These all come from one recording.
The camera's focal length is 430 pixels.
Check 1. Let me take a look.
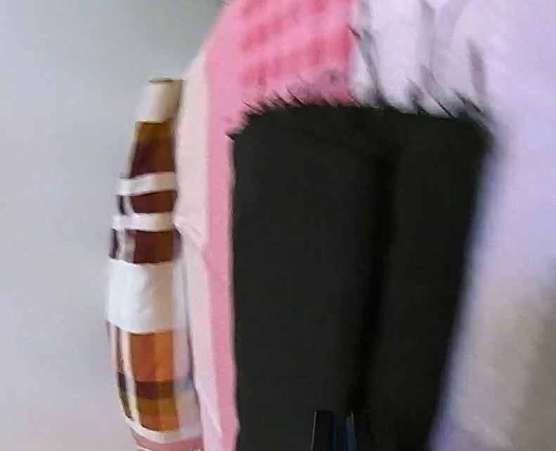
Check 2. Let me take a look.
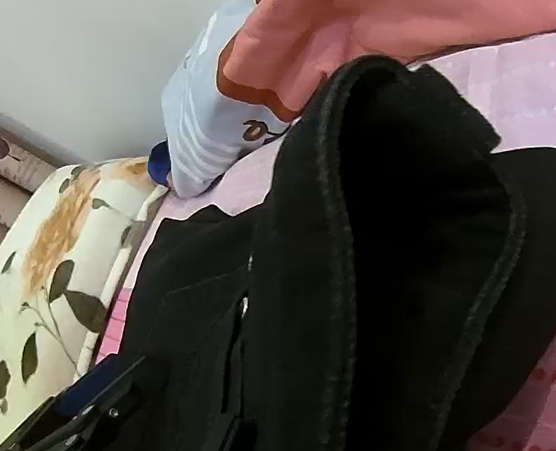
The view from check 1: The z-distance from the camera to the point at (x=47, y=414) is 65 cm.
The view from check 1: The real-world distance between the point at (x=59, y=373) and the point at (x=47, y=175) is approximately 33 cm.
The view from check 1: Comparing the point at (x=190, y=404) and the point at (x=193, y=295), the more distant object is the point at (x=190, y=404).
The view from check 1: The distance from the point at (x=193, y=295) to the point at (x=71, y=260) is 29 cm.
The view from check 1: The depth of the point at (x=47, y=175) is 62 cm.
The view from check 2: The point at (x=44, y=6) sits 48 cm from the camera.
